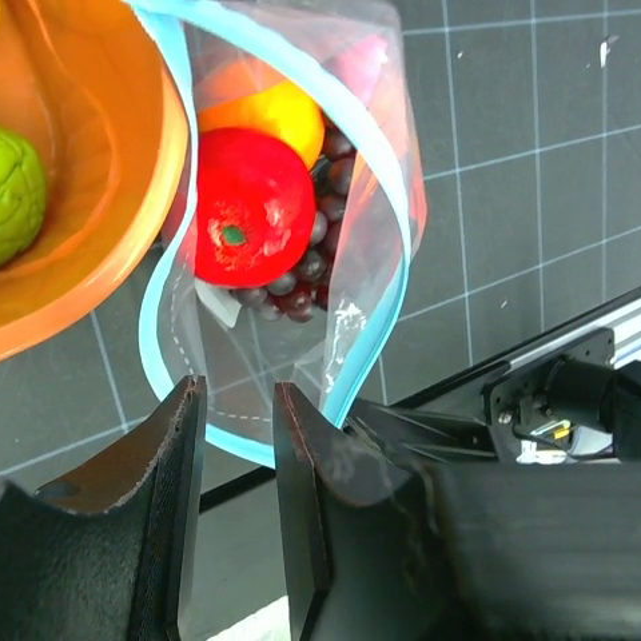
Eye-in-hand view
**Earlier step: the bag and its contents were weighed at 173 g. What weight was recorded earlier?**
173 g

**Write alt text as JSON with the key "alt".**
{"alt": "Robot gripper above a clear bag with light blue trim holding toy fruit, next to an orange bowl"}

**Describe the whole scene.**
A dark two-fingered gripper reaches toward a clear bag with light blue trim, which holds a round red fruit, an orange one and dark grapes. An orange bowl with a green item inside sits to the left. Everything is on a dark grey surface marked with a pale grid.

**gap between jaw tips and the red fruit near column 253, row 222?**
~11 cm.

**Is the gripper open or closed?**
Partly open

